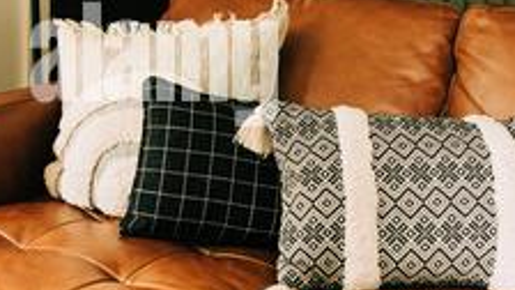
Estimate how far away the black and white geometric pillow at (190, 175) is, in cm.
181.0
